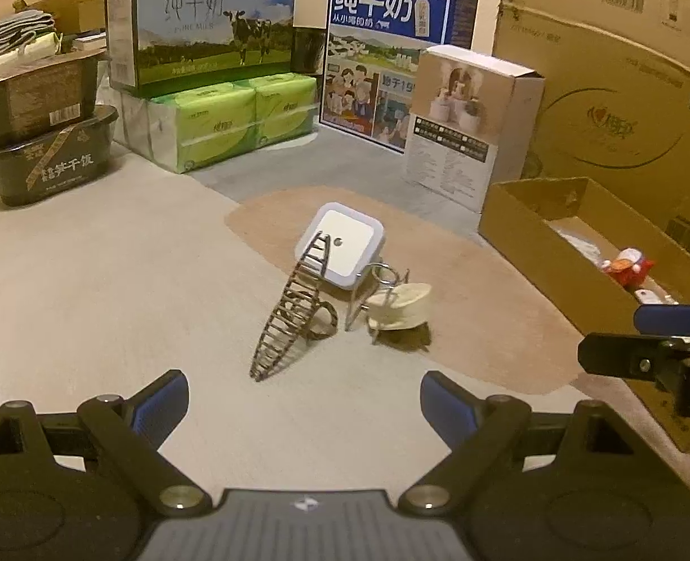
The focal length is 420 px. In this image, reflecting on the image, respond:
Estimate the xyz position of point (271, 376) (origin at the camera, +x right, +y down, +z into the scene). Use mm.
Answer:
(-50, 66, 279)

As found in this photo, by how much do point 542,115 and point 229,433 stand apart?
1.807 ft

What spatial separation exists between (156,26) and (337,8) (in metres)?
0.299

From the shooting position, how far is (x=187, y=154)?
486 millimetres

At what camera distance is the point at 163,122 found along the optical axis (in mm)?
466

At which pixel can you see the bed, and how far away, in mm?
[92,300], 306 mm

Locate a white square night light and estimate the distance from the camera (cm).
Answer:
[345, 250], 34.6 cm

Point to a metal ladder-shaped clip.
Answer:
(292, 312)

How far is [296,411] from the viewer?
10.23 inches

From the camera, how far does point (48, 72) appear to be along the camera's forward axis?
0.348 m

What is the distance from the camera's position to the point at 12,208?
399mm

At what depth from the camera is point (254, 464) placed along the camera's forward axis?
225 mm

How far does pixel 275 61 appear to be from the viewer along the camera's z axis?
593mm

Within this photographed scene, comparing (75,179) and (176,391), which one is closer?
(176,391)

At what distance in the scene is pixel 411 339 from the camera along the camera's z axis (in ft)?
1.063

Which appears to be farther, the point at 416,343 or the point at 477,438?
the point at 416,343

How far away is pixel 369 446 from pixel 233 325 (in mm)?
138

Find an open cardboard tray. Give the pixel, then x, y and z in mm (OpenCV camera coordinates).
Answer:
(531, 233), at (187, -46, 389)

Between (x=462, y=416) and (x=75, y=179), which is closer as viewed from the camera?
(x=462, y=416)

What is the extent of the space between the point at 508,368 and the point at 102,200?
0.464 metres

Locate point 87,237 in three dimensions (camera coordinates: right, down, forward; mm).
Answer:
(-264, -44, 373)
